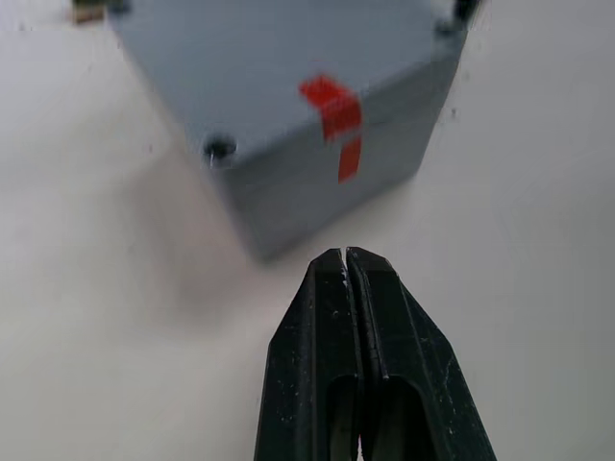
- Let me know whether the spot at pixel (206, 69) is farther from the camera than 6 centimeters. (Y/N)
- Y
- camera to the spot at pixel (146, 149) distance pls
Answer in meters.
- 0.154 meters or so.
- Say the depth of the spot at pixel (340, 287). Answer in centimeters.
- Looks like 7.4 centimeters.
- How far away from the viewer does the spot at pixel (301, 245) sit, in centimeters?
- 13.1 centimeters.
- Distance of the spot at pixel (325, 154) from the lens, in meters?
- 0.097 meters, roughly.
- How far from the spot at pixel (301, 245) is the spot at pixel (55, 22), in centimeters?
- About 18.4 centimeters, straight-line.
